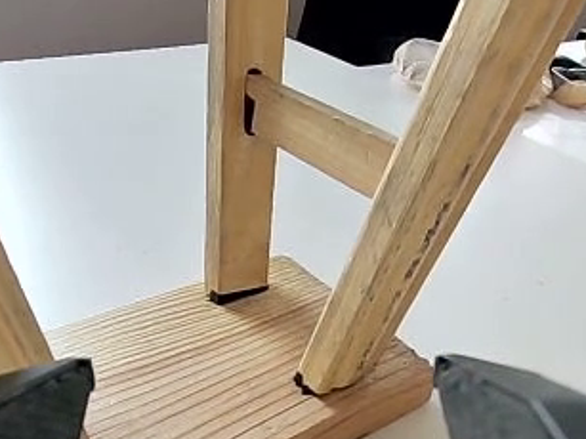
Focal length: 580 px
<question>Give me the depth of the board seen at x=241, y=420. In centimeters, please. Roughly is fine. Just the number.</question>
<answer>23</answer>
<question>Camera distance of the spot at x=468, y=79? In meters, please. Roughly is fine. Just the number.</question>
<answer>0.16</answer>
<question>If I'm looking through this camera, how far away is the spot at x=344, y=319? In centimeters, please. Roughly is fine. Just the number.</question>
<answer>22</answer>
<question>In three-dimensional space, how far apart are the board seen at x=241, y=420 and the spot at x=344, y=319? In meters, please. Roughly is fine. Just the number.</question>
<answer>0.06</answer>
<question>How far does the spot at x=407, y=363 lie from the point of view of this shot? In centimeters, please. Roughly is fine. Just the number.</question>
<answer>27</answer>
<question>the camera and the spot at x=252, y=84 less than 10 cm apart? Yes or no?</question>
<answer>No</answer>
